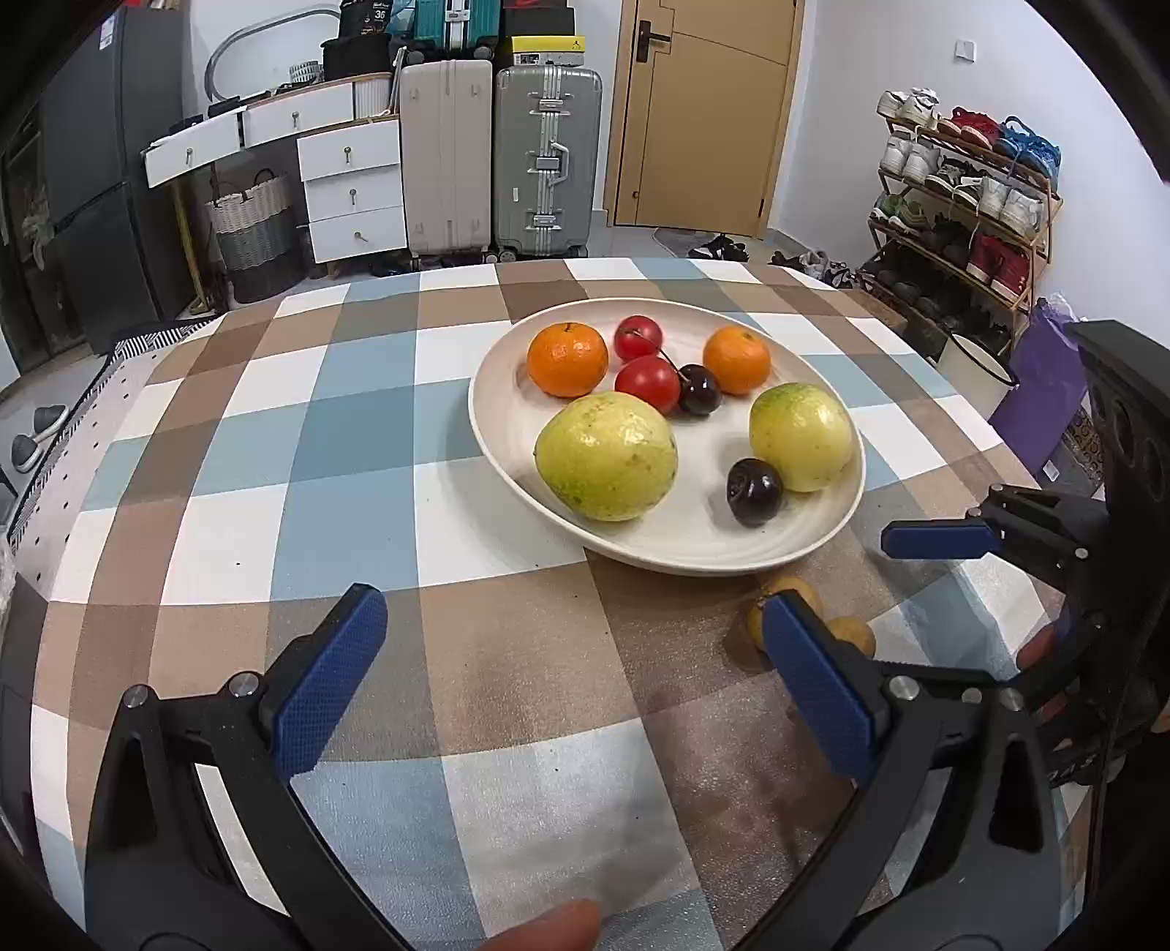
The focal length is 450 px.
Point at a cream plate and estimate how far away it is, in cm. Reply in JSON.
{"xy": [688, 532], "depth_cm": 23.2}
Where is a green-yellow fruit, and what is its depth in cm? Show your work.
Location: (607, 453)
Edges: (560, 499), (660, 413)
Apparent span = sqrt((660 - 560)^2 + (499 - 413)^2) = 132 px
Actual span ≈ 6.1 cm
Depth = focal length * actual span / apparent span = 450 * 6.1 / 132 = 20.8 cm
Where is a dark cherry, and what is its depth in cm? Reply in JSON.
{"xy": [753, 483], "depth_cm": 22.2}
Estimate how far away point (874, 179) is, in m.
1.85
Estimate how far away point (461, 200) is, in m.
1.67
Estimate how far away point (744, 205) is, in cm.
290.6
